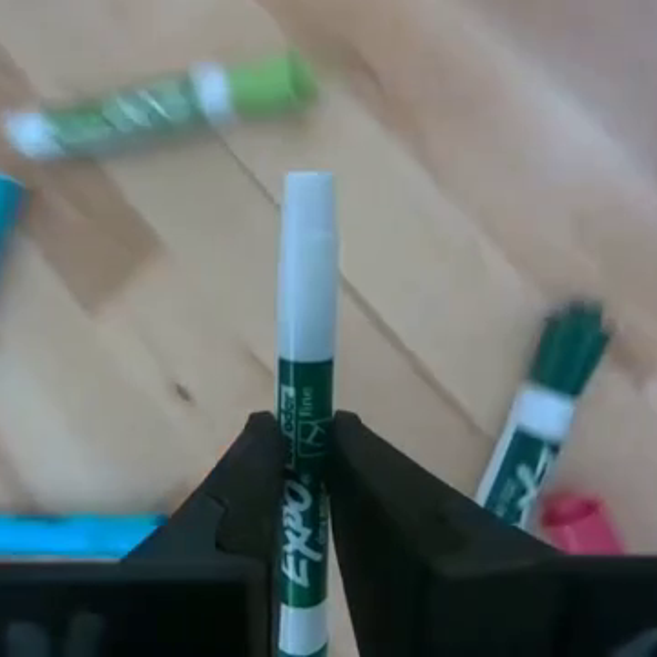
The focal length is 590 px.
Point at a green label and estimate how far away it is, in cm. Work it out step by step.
Position in the image: (154, 108)
Edge pixels: (118, 92), (130, 137)
Size in the image = √((130 - 118)² + (137 - 92)²) = 47 px
True size ≈ 1.7 cm
Depth = focal length × true size / size in the image = 590 × 1.7 / 47 = 21.3 cm
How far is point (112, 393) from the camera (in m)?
0.246
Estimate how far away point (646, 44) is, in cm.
17.5
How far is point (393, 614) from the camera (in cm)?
6.8
